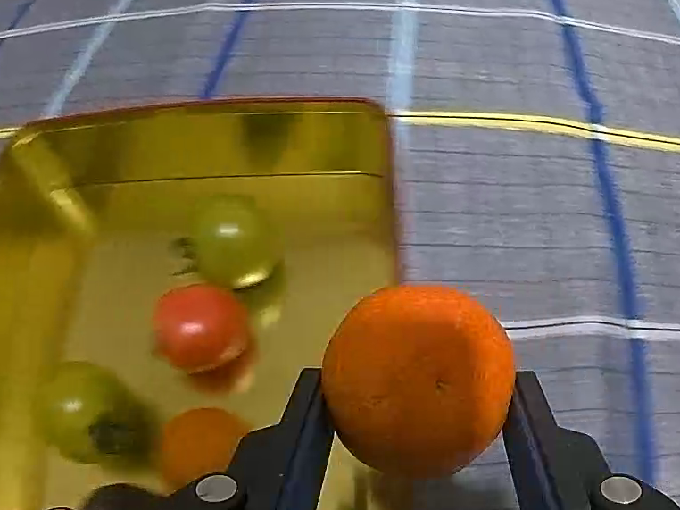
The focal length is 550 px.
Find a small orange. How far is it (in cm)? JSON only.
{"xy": [420, 368], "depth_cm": 9.7}
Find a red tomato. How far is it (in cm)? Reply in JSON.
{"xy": [202, 323], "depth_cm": 18.0}
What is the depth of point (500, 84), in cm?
29.0
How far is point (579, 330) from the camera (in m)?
0.209
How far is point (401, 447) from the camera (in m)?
0.098
